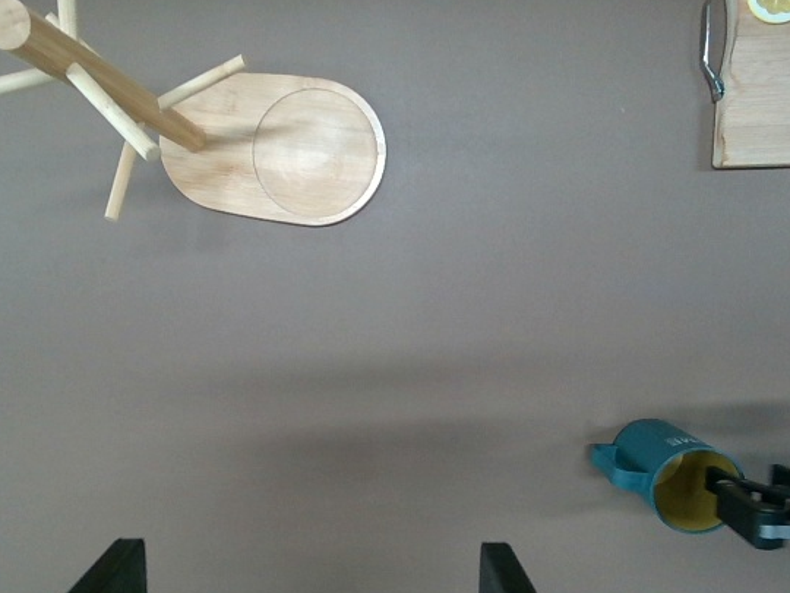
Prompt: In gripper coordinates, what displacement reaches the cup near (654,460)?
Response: 278 mm to the right, then 75 mm down, then 329 mm forward.

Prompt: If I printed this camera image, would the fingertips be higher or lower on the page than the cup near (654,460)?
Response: Lower.

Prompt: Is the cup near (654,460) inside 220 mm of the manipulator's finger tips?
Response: No.

